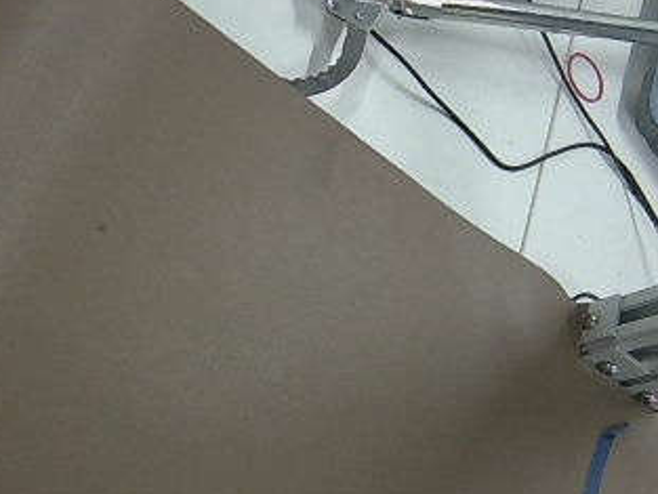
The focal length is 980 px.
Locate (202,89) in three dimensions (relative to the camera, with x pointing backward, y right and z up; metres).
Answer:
(-0.421, -0.054, 0.068)

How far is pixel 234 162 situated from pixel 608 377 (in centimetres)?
23.3

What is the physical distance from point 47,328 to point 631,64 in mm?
624

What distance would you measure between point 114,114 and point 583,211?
438 millimetres

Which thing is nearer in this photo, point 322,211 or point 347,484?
point 347,484

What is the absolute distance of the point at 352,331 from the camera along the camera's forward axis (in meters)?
0.43

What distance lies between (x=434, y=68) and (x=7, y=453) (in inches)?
17.45

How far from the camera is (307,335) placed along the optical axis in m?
0.41

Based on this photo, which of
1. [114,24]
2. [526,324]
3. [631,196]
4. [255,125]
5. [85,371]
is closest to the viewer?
[85,371]

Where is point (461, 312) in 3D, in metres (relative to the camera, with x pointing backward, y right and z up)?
(-0.473, 0.064, -0.031)

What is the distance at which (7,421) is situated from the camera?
1.079ft

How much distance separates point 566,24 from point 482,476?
0.39 meters

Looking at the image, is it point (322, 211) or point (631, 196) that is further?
point (631, 196)

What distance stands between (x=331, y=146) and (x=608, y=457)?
216 millimetres

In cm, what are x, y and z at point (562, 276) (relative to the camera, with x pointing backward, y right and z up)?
(-69.8, 16.5, -2.1)

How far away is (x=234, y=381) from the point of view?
0.39 meters

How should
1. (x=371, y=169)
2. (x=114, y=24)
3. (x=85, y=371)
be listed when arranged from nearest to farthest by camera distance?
(x=85, y=371) → (x=114, y=24) → (x=371, y=169)

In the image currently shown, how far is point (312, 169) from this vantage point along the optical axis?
444 millimetres

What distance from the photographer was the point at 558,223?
711 millimetres

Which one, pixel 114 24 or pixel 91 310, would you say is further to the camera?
pixel 114 24

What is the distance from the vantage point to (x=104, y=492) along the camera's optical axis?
342mm

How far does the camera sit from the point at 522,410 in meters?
0.48

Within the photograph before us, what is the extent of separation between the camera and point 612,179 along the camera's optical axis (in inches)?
30.18
